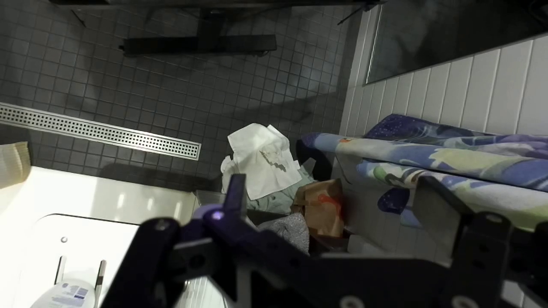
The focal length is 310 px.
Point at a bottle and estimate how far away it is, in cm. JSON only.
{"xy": [68, 295], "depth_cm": 68.3}
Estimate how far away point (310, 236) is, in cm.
107.8
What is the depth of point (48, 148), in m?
1.085
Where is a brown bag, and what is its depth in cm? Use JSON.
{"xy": [321, 205], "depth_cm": 115.1}
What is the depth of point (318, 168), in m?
1.393
